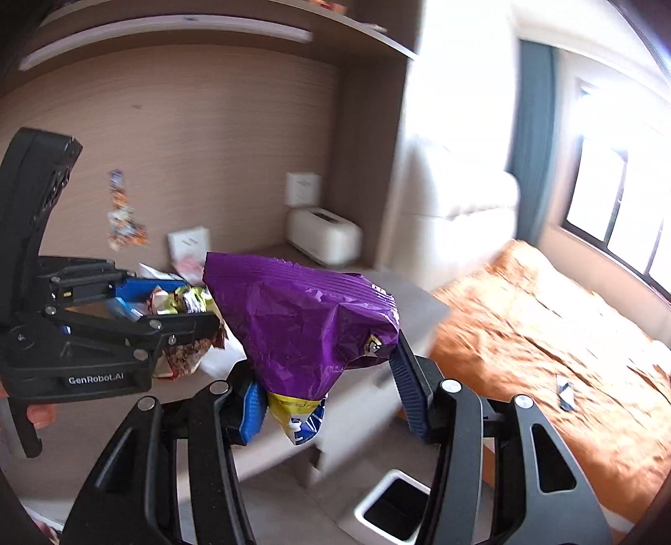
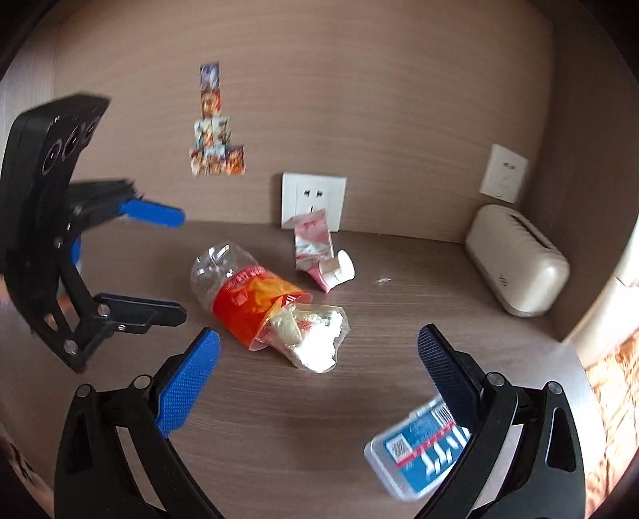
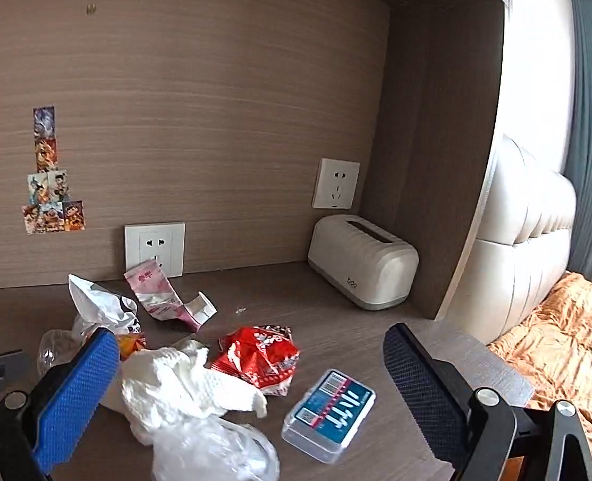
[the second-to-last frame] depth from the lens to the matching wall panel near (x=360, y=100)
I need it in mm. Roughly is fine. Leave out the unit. 252
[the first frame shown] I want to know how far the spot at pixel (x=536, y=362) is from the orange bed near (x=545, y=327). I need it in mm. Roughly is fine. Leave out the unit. 301
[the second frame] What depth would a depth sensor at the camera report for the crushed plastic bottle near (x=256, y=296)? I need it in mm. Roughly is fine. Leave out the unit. 191
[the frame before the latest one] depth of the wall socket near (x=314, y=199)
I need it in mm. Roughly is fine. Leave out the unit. 329
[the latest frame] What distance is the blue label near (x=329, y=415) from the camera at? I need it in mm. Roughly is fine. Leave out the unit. 245
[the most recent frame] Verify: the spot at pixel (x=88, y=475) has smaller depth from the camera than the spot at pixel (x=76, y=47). Yep
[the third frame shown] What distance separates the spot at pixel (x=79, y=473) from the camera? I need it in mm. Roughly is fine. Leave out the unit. 158
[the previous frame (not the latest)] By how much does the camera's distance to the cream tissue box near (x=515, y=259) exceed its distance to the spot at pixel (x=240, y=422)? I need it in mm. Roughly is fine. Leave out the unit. 93
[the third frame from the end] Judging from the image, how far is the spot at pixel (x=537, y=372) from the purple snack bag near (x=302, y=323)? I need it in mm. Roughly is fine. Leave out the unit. 1013
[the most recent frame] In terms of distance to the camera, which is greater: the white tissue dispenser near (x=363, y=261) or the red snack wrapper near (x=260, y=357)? white tissue dispenser
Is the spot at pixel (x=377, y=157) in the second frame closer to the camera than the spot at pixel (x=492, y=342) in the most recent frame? Yep
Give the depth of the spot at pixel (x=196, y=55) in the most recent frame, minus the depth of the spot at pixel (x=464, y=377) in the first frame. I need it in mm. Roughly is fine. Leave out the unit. -347
